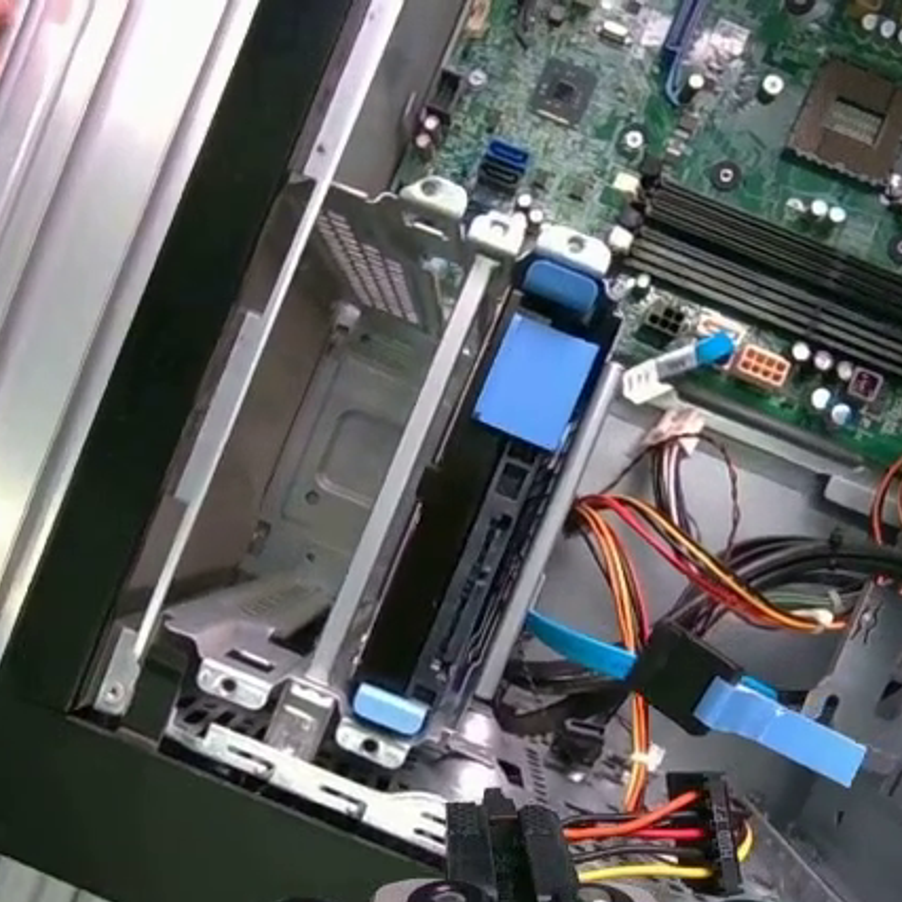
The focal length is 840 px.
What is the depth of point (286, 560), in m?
0.35
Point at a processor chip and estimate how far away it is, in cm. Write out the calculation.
Location: (856, 117)
Edges: (835, 169), (874, 75)
Span in the image = sqrt((874 - 835)^2 + (169 - 75)^2) = 102 px
Physical span: about 3.9 cm
Depth = focal length * physical span / span in the image = 840 * 3.9 / 102 = 32.1 cm
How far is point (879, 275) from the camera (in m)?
0.32
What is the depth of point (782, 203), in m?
0.33
